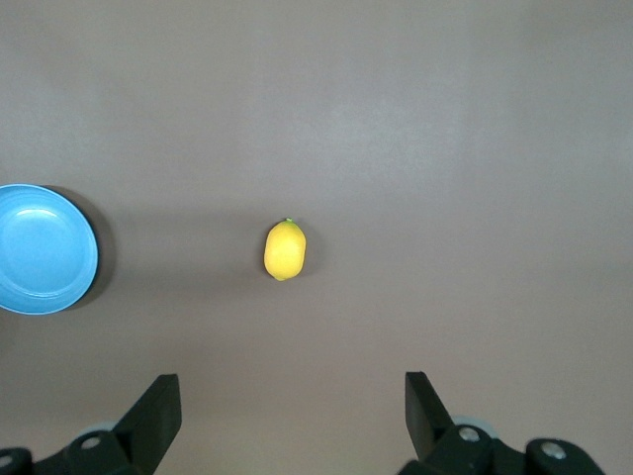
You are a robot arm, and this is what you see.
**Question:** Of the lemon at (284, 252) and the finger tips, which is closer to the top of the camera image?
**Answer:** the lemon at (284, 252)

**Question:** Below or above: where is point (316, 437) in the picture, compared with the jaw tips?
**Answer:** below

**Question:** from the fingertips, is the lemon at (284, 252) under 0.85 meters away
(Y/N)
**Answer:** Y

